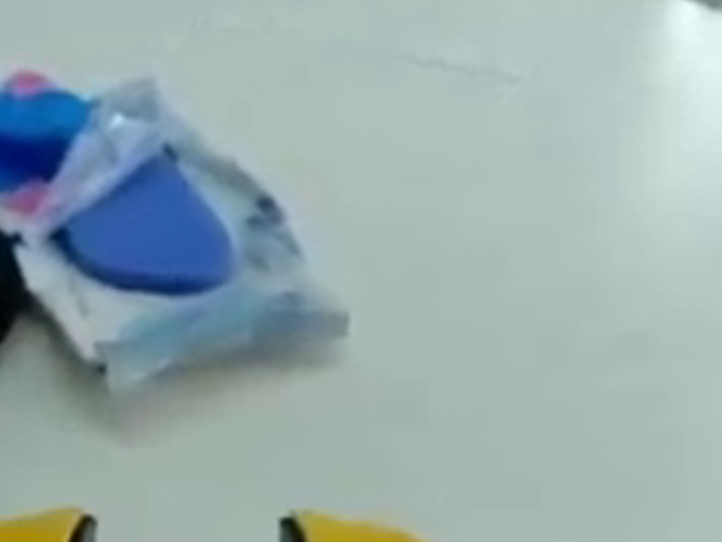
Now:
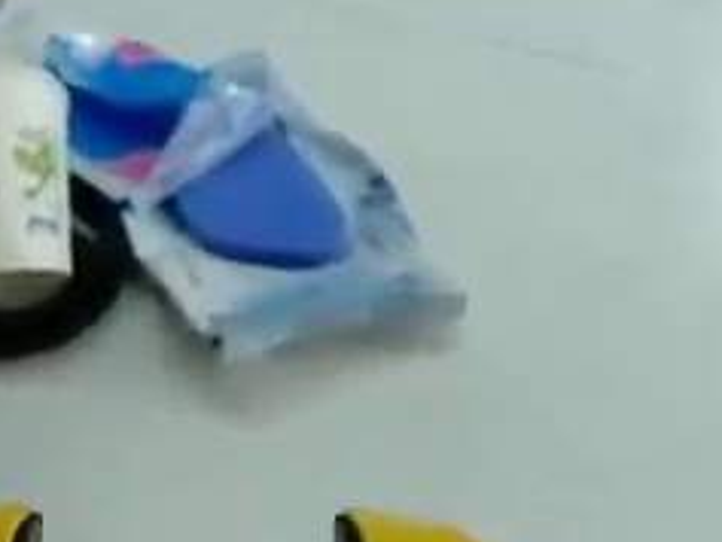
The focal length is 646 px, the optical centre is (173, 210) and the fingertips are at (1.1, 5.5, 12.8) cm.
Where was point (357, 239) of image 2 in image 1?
[243, 261]
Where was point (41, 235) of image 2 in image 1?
out of view
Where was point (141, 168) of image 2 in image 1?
[31, 202]
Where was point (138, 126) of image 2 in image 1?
[28, 159]
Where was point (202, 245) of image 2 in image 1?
[92, 274]
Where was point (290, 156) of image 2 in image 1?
[179, 183]
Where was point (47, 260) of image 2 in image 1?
out of view
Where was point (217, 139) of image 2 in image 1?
[103, 171]
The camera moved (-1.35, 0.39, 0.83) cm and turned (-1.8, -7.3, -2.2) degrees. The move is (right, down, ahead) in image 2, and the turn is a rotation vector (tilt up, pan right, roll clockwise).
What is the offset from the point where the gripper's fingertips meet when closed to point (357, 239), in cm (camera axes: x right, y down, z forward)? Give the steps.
Same point in image 1: (243, 261)
Lens distortion: too large to triangulate
Estimated depth ≈ 27.7 cm
Right of the camera ≈ 8.2 cm
Down from the camera ≈ 1.3 cm
Offset = (right, down, depth) - fingertips = (8.2, 1.3, 27.7) - (1.1, 5.5, 12.8) = (7.1, -4.2, 14.9) cm
Would closing now pinch that exact spot? no
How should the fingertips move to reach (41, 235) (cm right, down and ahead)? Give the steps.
Same point in image 1: out of view, so can't triangulate
Estimated depth ≈ 23.4 cm
Right of the camera = (x - centre x) × depth / focal length = (41 - 173) × 23.4 / 646 = -4.8 cm
Down from the camera = (y - centre y) × depth / focal length = (235 - 210) × 23.4 / 646 = 0.9 cm
Offset = (right, down, depth) - fingertips = (-4.8, 0.9, 23.4) - (1.1, 5.5, 12.8) = (-5.9, -4.6, 10.6) cm
Would closing now pinch that exact spot? no
